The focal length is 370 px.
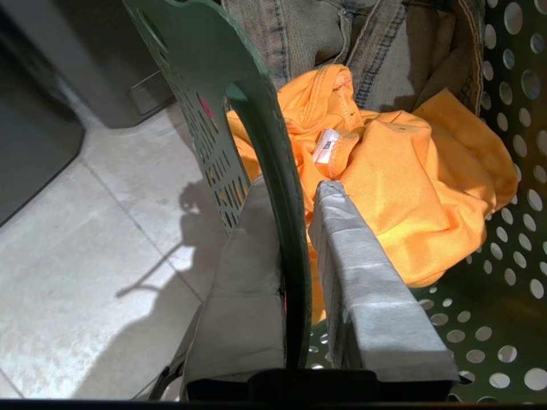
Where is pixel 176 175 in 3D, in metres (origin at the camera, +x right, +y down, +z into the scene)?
(-0.179, -0.054, 0.678)

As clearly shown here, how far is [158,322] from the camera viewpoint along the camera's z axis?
627 millimetres

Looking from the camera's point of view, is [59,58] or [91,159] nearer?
[59,58]

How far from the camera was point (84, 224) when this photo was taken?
27.30 inches

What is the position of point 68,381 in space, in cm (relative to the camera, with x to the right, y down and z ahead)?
(-37.0, 31.9, 64.6)

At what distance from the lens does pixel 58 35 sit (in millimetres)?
408

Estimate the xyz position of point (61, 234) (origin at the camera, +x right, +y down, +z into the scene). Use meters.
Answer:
(-0.401, 0.056, 0.684)

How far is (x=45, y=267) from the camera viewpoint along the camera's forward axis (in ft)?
2.213

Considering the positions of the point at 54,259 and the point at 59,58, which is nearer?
the point at 59,58

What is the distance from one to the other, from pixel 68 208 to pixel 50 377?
1.019ft

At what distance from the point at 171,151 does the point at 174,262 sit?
0.208m

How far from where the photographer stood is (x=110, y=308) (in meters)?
0.655

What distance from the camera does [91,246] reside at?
69.3 centimetres

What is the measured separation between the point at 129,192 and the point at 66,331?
0.918ft

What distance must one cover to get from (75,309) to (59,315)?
2.8 centimetres

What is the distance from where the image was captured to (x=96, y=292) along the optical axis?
677 mm

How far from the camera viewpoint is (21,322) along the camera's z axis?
0.652 meters

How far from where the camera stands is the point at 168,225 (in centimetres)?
67.5

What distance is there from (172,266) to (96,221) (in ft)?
0.593

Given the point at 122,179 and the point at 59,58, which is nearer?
the point at 59,58

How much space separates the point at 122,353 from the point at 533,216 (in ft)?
2.063
